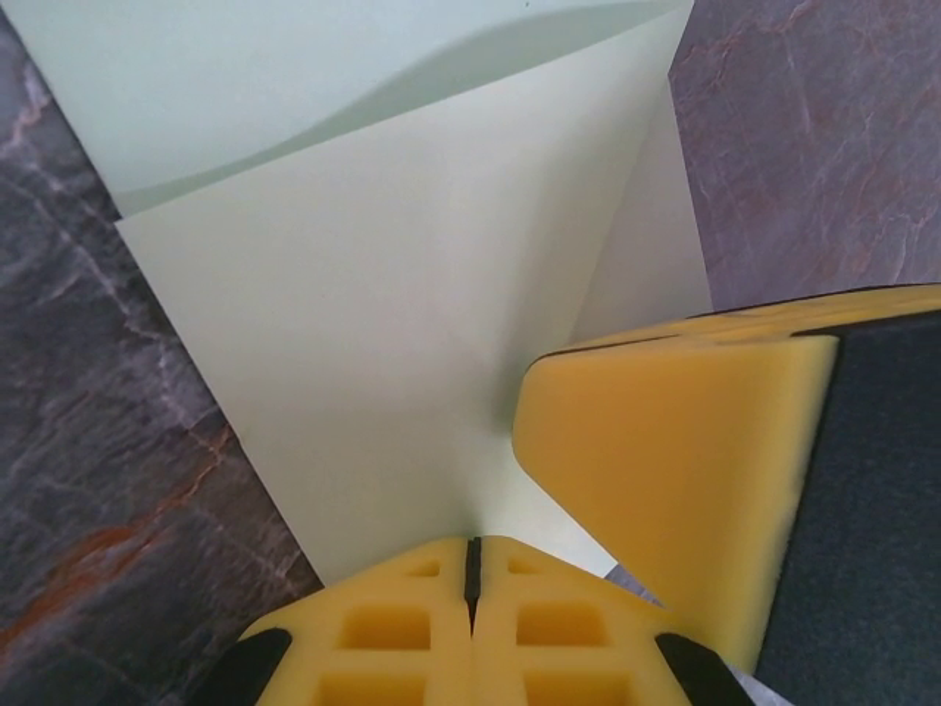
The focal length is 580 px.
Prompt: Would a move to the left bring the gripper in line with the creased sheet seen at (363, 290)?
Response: yep

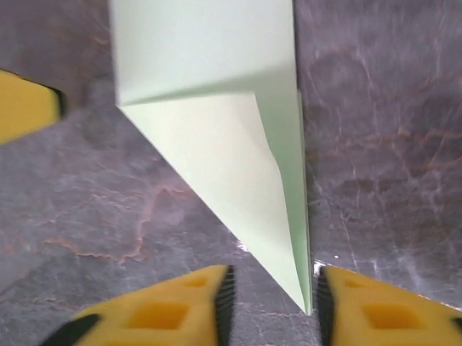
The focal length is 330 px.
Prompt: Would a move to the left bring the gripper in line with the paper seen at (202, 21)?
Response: yep

